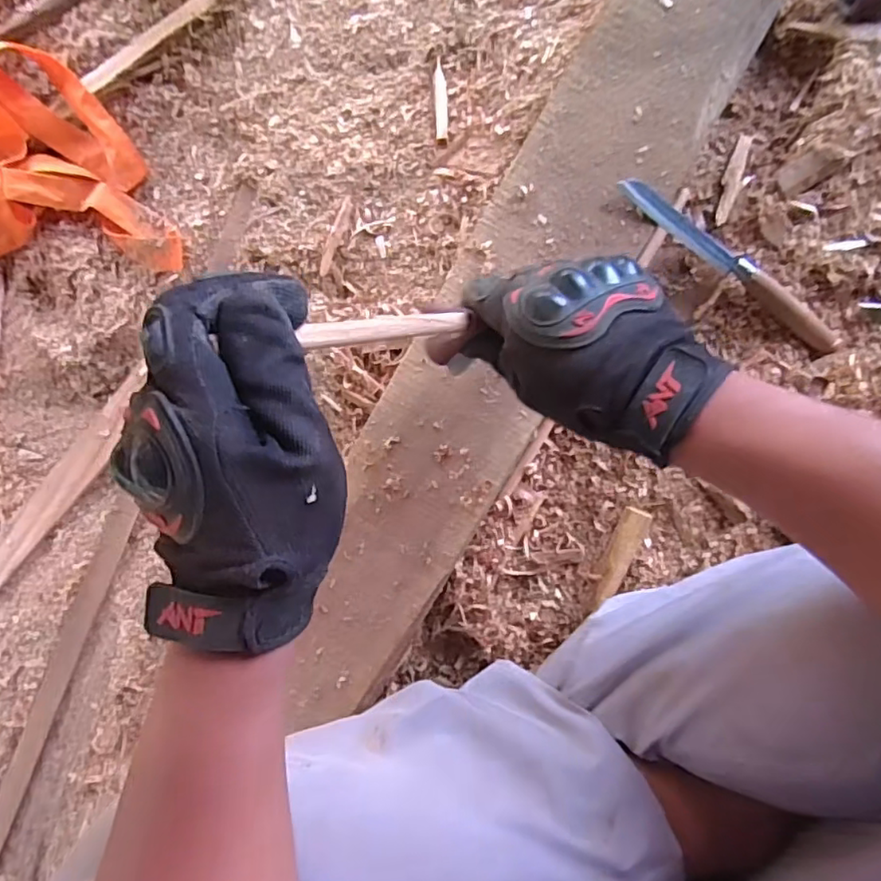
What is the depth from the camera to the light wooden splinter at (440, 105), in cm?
54.3
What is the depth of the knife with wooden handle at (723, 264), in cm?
46.0
